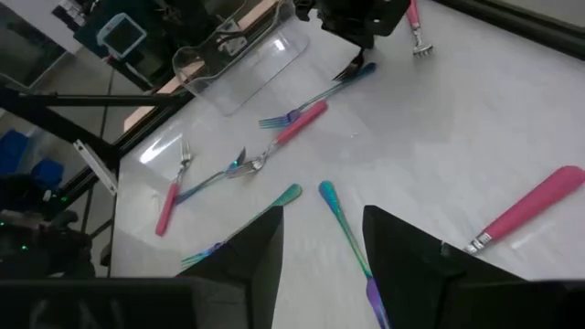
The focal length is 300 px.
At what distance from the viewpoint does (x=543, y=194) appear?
0.839 ft

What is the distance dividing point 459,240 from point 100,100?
2.377 ft

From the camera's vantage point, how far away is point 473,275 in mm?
58

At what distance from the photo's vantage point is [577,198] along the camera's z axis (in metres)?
0.249

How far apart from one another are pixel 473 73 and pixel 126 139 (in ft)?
2.547

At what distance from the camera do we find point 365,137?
0.396 meters

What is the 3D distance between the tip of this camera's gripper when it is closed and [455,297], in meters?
0.058

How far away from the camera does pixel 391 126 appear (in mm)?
383

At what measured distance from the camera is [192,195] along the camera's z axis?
0.528 meters

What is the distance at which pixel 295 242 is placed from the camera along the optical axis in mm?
370

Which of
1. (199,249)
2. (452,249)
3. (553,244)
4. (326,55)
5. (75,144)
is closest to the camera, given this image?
(452,249)

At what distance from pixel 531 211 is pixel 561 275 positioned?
0.053m

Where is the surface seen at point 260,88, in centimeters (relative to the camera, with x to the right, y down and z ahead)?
(-6.4, -15.5, 58.5)

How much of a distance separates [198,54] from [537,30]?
0.602 metres

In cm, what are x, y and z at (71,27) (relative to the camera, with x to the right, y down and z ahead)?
(-173.1, -108.1, 227.9)

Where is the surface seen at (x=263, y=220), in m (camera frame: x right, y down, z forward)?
(-0.009, 0.017, 0.090)

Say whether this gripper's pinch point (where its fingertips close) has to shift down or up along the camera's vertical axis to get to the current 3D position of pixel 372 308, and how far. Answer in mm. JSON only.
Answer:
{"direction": "down", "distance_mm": 121}

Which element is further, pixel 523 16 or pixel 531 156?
pixel 523 16

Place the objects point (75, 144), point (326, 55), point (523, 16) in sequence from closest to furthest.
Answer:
point (523, 16) → point (326, 55) → point (75, 144)

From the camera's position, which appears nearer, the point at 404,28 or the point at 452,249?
the point at 452,249

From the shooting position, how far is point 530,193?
10.32 inches

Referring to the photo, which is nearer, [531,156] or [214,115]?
[531,156]

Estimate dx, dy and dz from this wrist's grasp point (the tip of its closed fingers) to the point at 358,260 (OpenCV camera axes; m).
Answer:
(0.060, 0.083, 0.209)

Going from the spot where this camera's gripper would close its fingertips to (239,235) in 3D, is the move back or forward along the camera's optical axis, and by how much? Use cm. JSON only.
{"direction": "back", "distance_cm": 3.0}

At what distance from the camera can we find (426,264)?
2.52 inches

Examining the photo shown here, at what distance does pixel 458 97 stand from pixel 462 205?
140mm

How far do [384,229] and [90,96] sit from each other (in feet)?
2.465
